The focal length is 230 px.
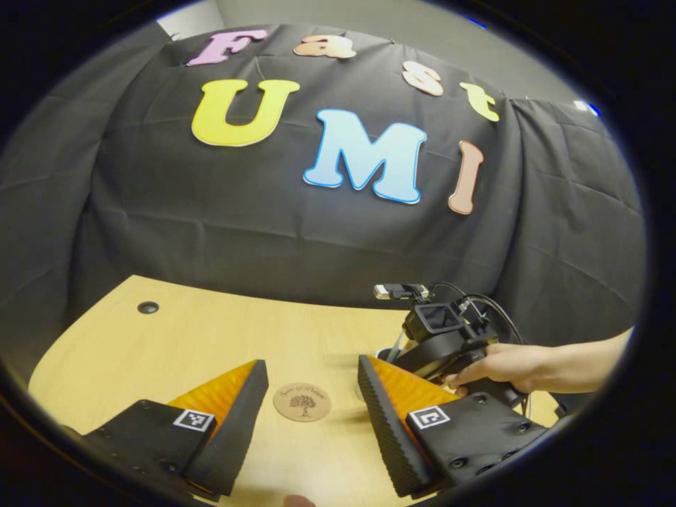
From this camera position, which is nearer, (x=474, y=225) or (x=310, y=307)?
(x=310, y=307)

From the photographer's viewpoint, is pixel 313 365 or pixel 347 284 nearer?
pixel 313 365

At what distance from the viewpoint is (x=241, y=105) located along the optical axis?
0.596 m

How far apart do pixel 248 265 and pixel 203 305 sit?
10.32 inches

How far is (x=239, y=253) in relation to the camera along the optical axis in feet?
2.396

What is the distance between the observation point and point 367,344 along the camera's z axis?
55.1cm

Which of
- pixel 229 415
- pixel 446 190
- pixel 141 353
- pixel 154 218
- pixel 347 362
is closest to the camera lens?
pixel 229 415

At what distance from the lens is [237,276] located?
2.444ft

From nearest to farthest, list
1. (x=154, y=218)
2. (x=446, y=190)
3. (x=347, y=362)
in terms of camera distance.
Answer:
(x=347, y=362), (x=154, y=218), (x=446, y=190)

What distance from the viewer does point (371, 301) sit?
2.899 ft

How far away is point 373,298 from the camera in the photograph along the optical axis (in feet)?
2.895

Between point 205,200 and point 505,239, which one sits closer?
point 205,200

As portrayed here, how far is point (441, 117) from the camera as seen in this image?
2.525ft

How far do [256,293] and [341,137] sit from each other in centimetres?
71.7

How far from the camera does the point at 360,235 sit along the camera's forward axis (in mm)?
813

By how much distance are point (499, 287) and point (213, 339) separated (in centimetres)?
129.4

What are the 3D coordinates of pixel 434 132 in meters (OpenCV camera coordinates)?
(0.431, -0.590, 0.777)

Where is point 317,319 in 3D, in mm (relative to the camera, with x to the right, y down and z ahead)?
(-57, 217, 626)

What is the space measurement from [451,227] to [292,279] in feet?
2.324

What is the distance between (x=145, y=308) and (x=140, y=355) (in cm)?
19.0

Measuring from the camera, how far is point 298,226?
759mm

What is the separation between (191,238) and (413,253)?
844 millimetres

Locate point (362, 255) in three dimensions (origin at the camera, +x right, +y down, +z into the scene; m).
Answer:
(0.090, 0.007, 0.831)
